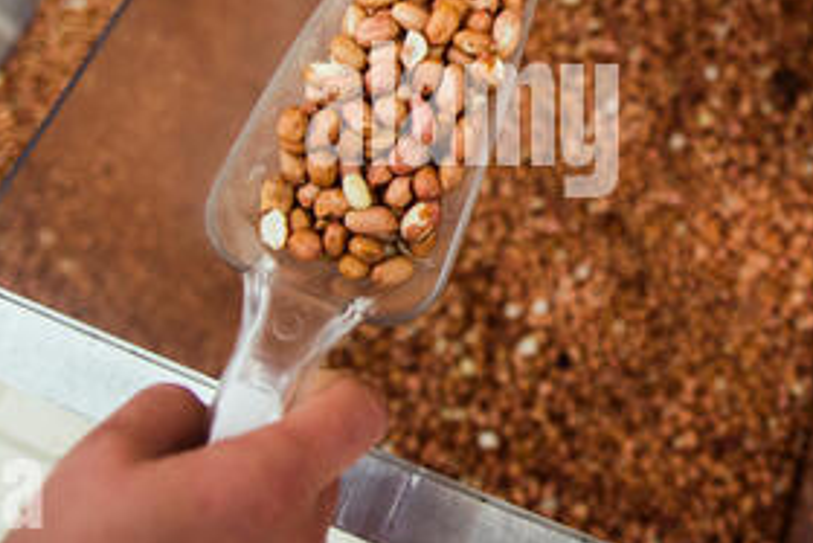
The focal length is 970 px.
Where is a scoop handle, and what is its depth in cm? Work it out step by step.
Location: (274, 349)
Opposite edges: (219, 439), (309, 297)
Span in pixels = √((309 - 219)² + (439 - 297)²) = 168 px
True span ≈ 5.7 cm
Depth = focal length · true span / span in pixels = 970 · 5.7 / 168 = 32.9 cm
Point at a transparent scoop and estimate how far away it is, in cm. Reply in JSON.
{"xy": [317, 288], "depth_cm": 35.3}
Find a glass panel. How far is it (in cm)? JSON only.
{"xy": [558, 288], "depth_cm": 58.0}
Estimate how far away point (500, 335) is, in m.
0.578
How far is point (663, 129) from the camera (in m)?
0.587
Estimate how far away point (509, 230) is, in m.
0.586
